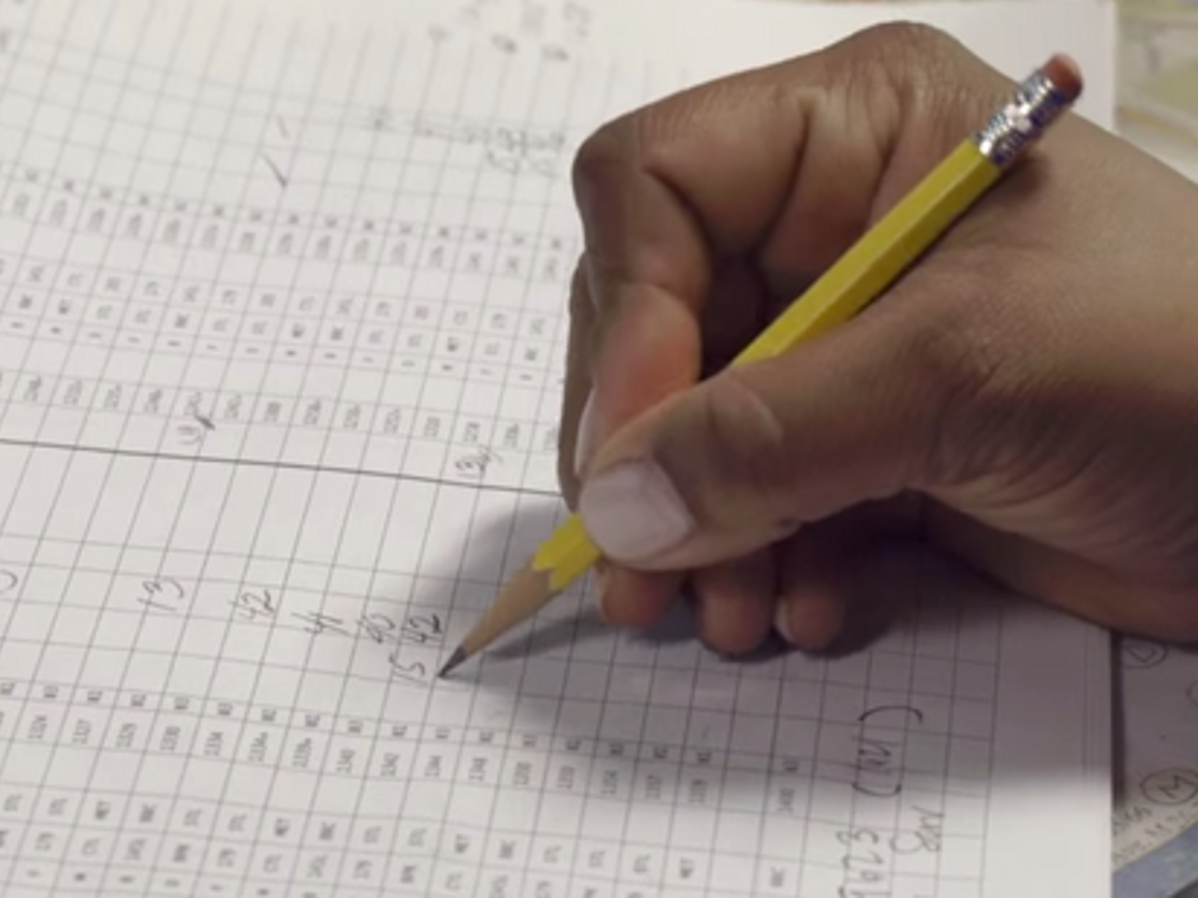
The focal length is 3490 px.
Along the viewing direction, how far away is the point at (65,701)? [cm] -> 55.0
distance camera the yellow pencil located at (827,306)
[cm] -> 54.7
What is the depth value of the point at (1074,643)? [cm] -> 57.1
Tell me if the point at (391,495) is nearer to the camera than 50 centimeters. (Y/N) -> N
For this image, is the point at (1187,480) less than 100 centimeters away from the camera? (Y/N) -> Y
